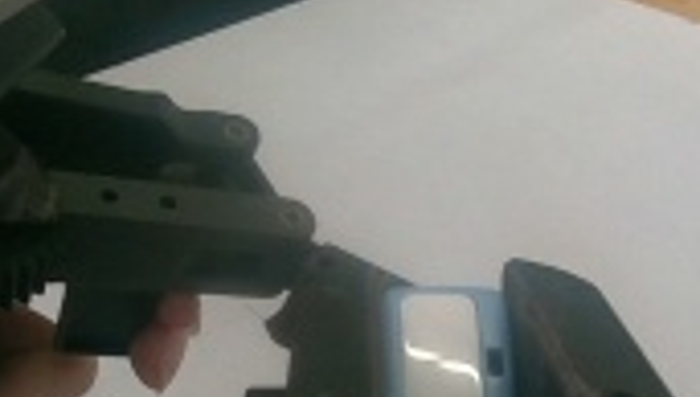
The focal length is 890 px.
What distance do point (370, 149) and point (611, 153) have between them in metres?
0.10

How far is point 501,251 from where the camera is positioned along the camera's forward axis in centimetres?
32.8

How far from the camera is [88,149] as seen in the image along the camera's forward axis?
0.17m

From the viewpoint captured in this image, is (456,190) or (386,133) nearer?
(456,190)

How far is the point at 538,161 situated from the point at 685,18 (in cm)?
19.9

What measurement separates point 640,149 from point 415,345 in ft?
1.00

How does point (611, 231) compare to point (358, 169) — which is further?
point (358, 169)

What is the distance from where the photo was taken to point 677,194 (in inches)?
13.54

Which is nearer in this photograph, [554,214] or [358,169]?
[554,214]

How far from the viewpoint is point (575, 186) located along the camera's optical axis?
0.36 metres

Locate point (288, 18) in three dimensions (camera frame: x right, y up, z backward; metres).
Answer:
(-0.036, 0.106, -0.544)

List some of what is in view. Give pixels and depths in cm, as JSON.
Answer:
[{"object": "blue-white block", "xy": [440, 374], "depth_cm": 9.1}]

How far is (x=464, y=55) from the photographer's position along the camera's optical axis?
47.3cm

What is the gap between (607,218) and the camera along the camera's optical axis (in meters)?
0.34

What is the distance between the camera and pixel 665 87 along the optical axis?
41.6 cm

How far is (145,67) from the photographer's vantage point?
20.07 inches

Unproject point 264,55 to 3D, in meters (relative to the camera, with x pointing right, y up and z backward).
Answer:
(-0.047, 0.078, -0.503)

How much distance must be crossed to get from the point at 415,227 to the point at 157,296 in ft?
0.63
